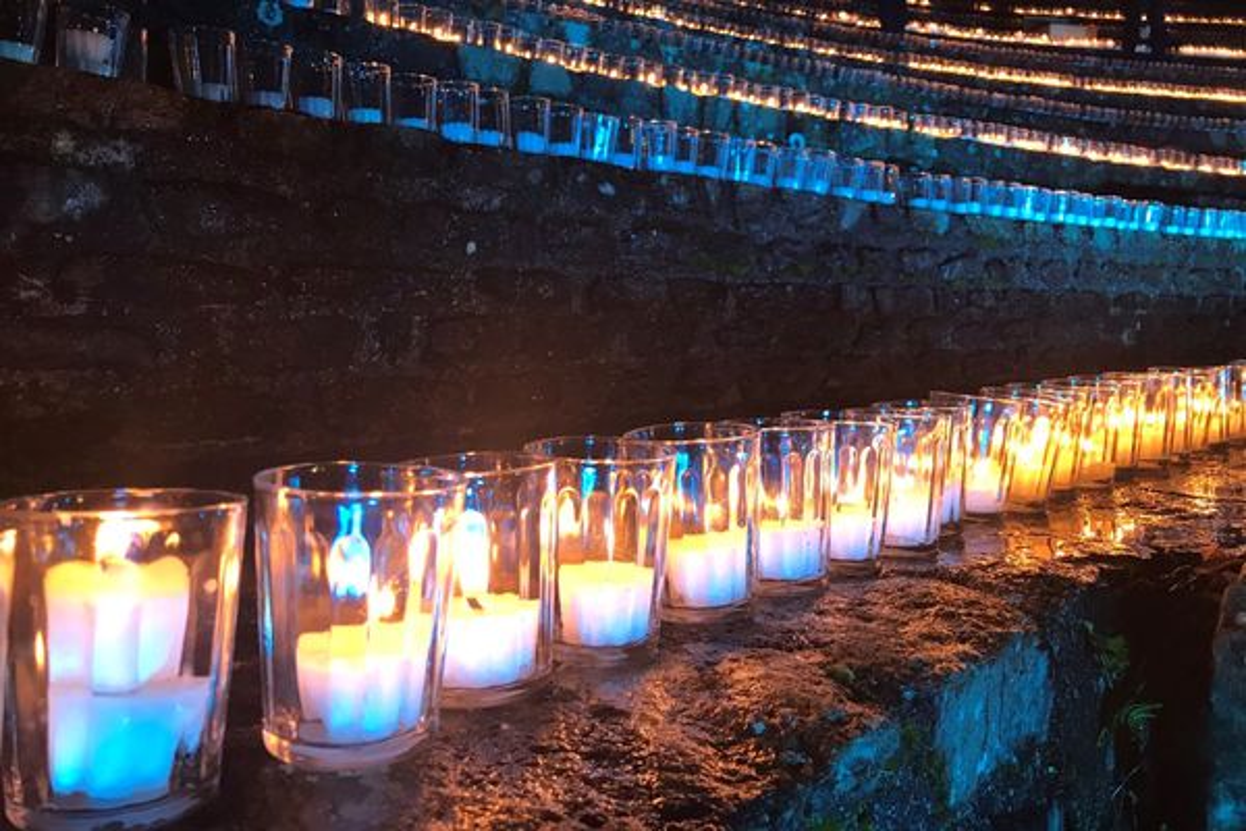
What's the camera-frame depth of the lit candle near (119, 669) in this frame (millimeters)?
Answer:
383
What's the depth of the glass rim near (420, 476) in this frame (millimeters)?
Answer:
458
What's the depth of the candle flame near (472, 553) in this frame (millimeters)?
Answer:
472
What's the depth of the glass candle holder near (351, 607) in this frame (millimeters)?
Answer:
421
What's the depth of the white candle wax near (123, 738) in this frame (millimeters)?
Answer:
378
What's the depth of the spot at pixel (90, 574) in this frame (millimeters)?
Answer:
380
